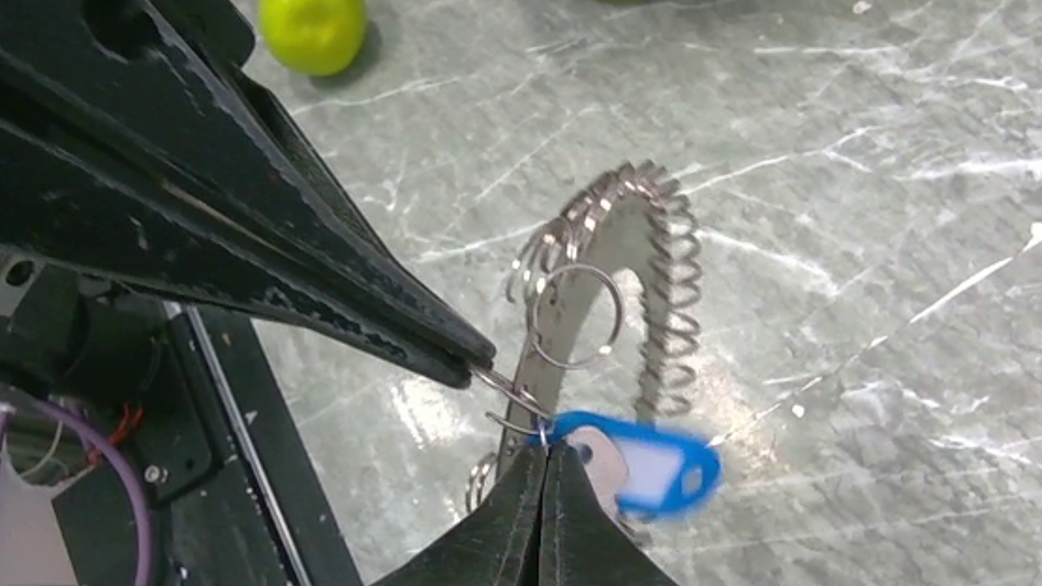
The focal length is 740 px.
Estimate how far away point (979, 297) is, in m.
0.39
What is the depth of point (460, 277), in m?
0.46
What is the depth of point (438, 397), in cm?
43.8
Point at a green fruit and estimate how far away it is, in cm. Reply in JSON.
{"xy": [312, 12], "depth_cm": 47.7}
